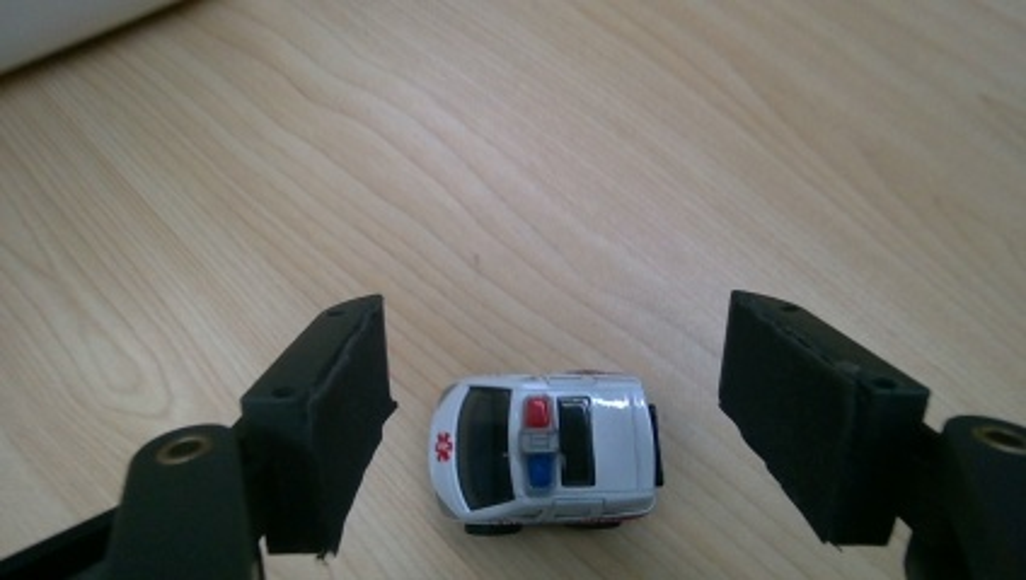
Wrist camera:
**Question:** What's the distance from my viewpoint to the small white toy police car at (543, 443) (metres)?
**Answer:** approx. 0.127 m

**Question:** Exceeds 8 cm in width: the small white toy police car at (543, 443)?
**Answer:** no

